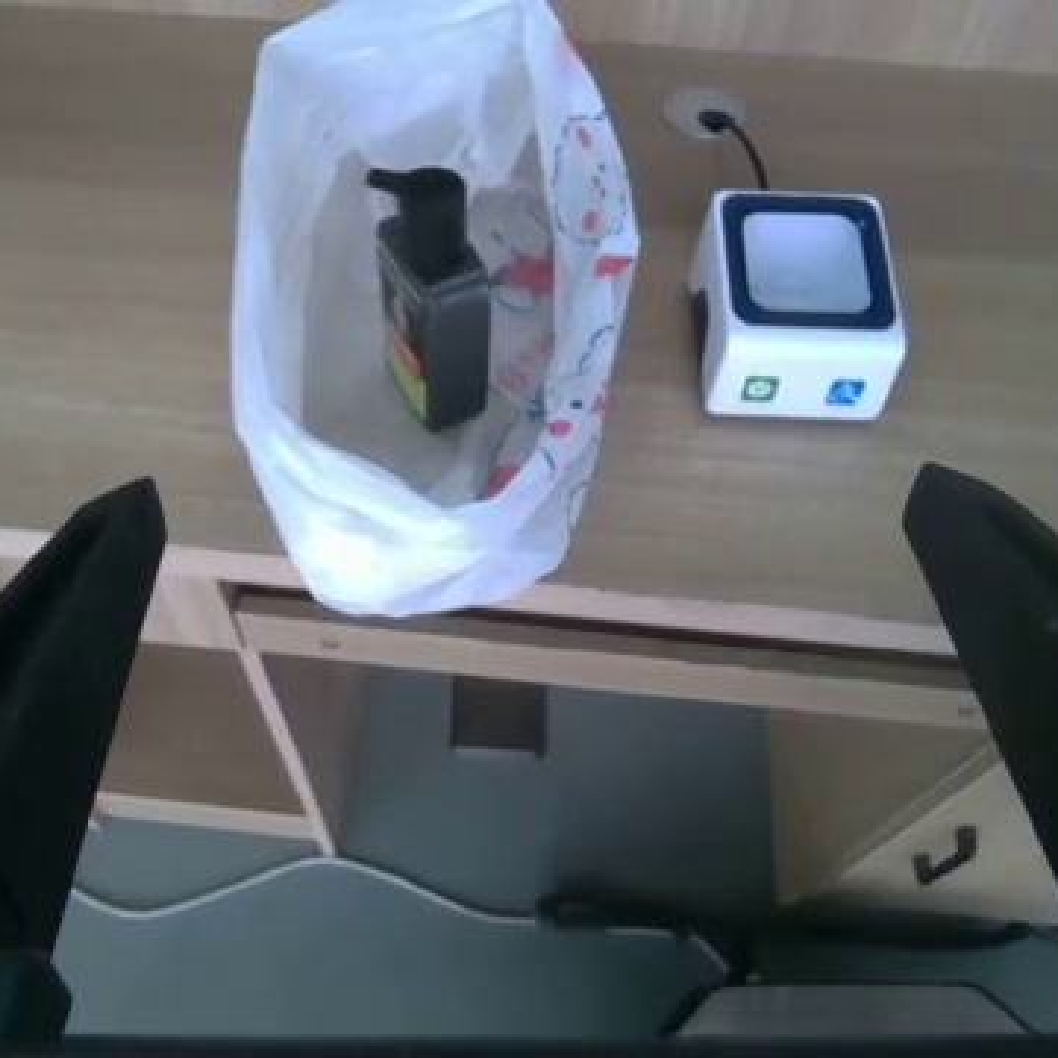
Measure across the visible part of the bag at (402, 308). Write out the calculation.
Actual size ~ 18.7 cm
Edges: (233, 308), (624, 308)
Apparent size = 624 - 233 = 391 px
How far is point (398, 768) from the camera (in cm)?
117.6
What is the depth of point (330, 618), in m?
0.584
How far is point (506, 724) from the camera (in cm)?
119.5
